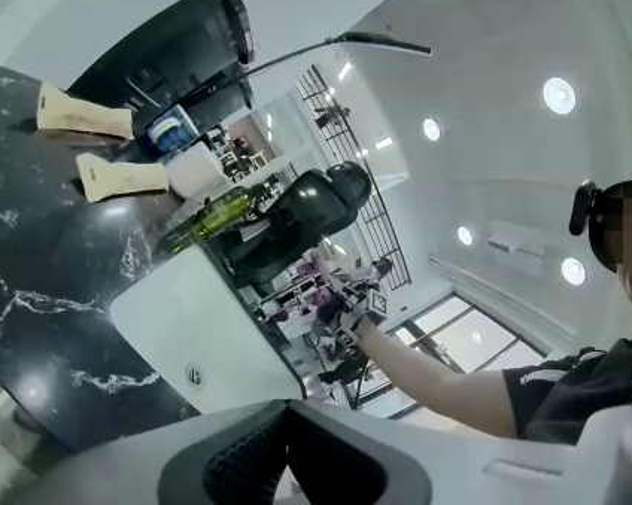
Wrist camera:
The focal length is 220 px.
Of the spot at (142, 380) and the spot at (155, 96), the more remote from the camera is the spot at (155, 96).
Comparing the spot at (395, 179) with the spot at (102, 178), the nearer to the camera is the spot at (102, 178).
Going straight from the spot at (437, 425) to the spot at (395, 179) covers five hundred ninety-two centimetres.
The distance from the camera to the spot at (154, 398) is twelve centimetres.
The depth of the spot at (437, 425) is three hundred forty-one centimetres.
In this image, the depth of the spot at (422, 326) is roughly five hundred eighty-three centimetres.
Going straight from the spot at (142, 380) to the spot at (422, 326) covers six hundred seventy-nine centimetres.
